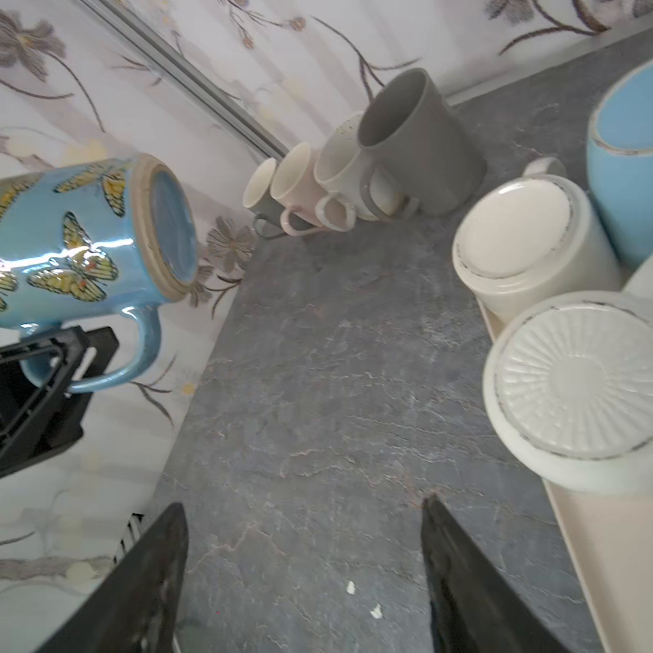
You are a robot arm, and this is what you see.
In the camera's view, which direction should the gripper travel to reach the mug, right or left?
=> left
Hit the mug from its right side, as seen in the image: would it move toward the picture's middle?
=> no
